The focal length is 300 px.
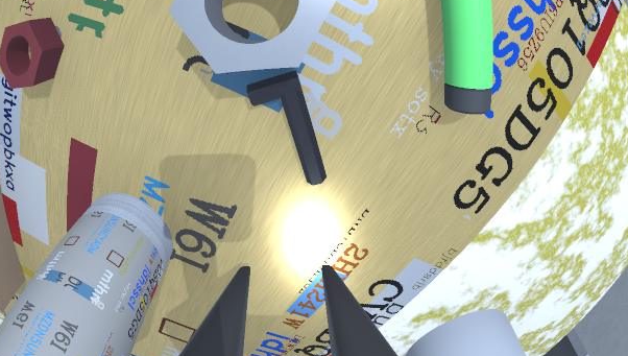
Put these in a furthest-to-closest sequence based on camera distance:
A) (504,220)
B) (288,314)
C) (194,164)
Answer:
(288,314) → (504,220) → (194,164)

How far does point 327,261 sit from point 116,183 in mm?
102

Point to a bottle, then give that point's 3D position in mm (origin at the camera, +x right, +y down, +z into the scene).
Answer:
[69, 335], at (-68, 43, 56)

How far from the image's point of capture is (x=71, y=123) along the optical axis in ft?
0.31

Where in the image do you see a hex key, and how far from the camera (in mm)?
(295,117), 96 mm

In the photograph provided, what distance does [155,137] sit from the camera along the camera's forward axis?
0.337 feet

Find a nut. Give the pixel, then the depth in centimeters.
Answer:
(208, 14), 6.9 centimeters

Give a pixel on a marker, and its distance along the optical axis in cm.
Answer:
(466,30), 7.6 cm

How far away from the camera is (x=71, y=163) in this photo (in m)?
0.10

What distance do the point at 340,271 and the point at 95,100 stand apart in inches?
5.20

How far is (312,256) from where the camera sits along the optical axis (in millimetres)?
134

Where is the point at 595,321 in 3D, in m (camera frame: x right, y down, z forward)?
(1.777, 0.811, 1.140)

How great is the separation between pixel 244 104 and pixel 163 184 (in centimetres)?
4.8

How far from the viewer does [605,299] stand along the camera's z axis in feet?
3.69

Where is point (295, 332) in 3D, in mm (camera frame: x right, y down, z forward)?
(-10, 92, 164)

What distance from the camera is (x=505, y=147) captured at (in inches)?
4.42

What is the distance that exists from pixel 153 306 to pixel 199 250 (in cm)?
6.3

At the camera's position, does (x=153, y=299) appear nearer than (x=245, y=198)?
No

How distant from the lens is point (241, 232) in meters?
0.13

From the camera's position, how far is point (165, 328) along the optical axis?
16.1cm
